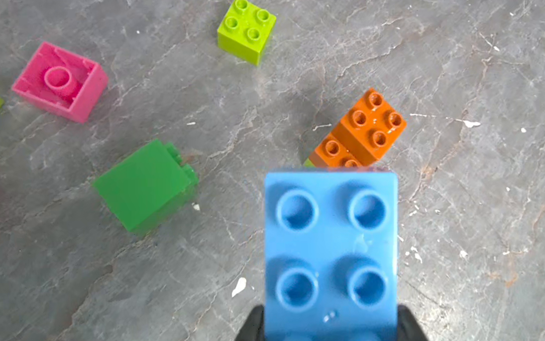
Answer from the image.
Q: Is it more than 2 in from the camera to the long blue brick at pixel (330, 238)? True or false?
A: true
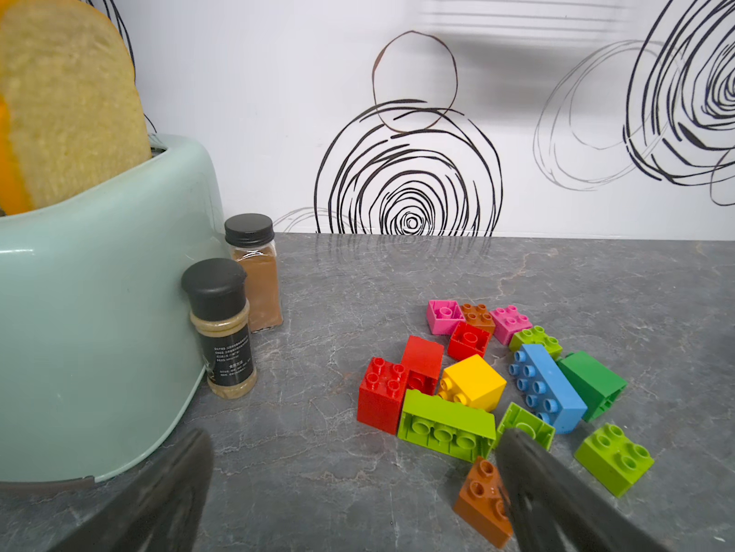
Q: Is it more than 23 in from the camera to the dark green brick at pixel (592, 382)? True or false?
A: false
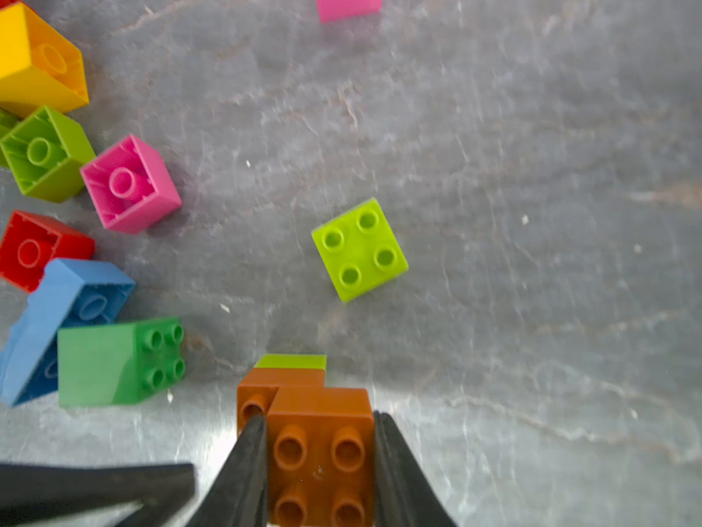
Q: Is it more than 2 in from the camera to the loose lime brick at pixel (359, 248)? True or false?
A: true
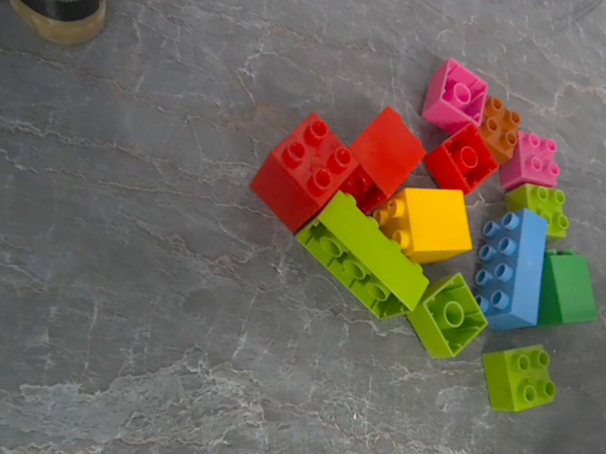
Q: Is it more than 20 in from the camera to the spot at (426, 131)? True or false?
A: false
